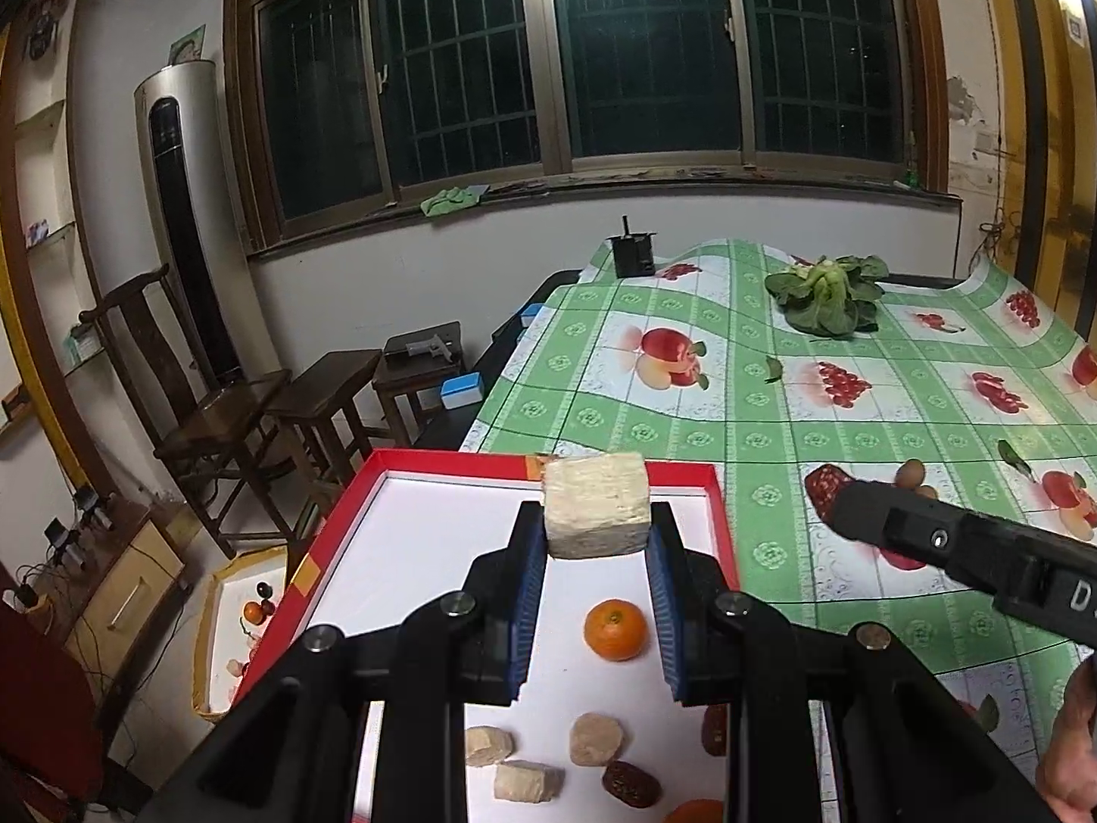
In image terms, the vertical direction the black holder at (631,254) must move to reach the yellow box at (238,623) is down.
Horizontal move in the image needed to bring the red-rimmed white tray at (419,487) to the yellow box at (238,623): left.
toward the leafy green vegetable, the camera-relative depth direction for the date: farther
In the photo, the green fruit-print cloth at (864,368) appears, relative to the red-rimmed white tray at (419,487), more to the right.
Moving the red-rimmed white tray at (419,487) over to the mandarin requires a horizontal shift in the frame to the right.
Sliding the date over to the leafy green vegetable would move it in the image in this vertical direction: up.
